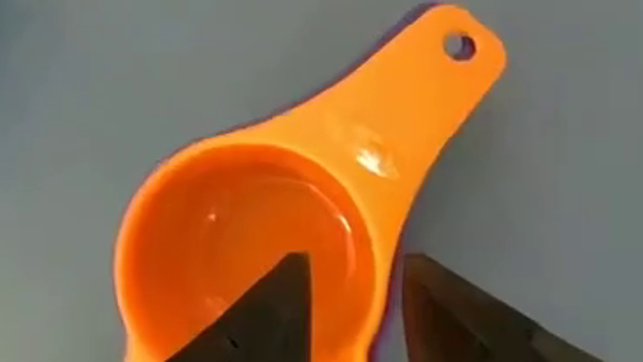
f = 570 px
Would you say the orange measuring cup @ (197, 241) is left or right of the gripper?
left
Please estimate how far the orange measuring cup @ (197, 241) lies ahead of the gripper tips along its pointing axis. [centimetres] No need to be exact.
approx. 7 cm
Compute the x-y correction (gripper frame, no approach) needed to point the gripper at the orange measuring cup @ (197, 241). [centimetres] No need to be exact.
left: 5 cm and down: 3 cm
